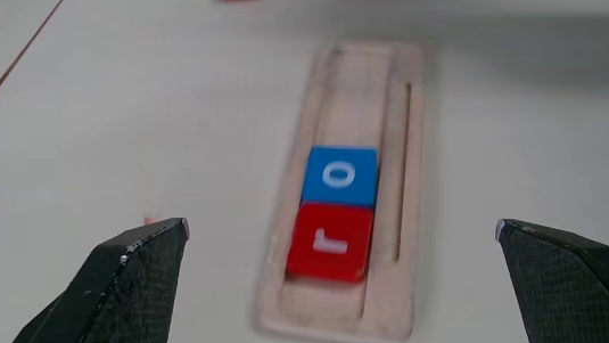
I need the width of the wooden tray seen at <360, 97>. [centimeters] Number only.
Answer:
5.9
